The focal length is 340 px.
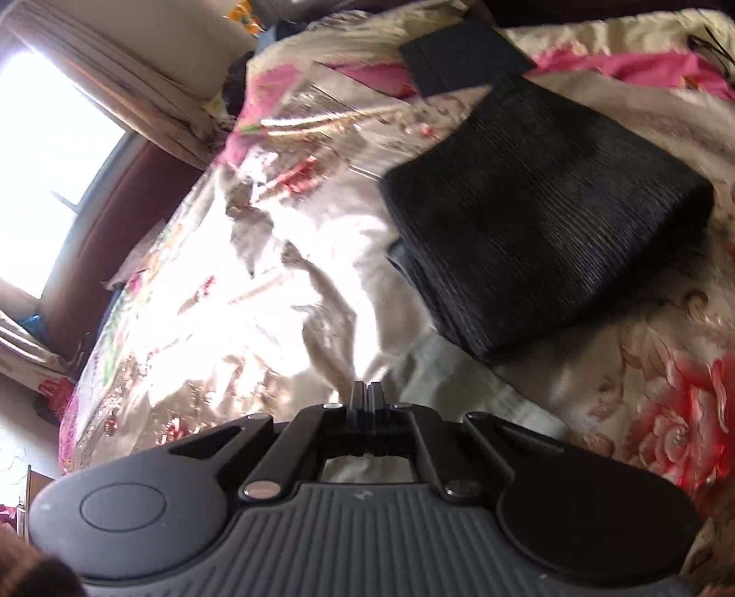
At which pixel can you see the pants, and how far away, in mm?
(459,381), 218 mm

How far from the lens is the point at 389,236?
1.032ft

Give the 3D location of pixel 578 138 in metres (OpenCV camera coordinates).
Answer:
(0.144, -0.114, 0.174)

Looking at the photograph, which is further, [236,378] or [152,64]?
[152,64]

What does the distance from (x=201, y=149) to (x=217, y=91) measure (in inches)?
15.90

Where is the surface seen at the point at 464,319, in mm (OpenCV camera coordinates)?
(58, 6, 191)

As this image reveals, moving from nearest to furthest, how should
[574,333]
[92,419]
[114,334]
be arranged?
[574,333] → [92,419] → [114,334]

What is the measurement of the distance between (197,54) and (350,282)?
85.80 inches

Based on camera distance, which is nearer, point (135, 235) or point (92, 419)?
point (92, 419)

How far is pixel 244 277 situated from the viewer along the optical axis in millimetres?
484

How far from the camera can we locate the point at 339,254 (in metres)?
0.360

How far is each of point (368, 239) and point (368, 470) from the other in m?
0.218

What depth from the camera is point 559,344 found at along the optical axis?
0.594ft

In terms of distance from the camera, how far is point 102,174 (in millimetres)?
1602

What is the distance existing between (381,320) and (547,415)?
15.2cm

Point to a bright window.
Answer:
[46, 160]

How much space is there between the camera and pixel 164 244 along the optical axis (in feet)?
2.978

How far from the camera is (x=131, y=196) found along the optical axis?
5.409 ft

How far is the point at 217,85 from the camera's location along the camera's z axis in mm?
1643

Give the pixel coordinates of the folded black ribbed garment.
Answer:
[542,220]
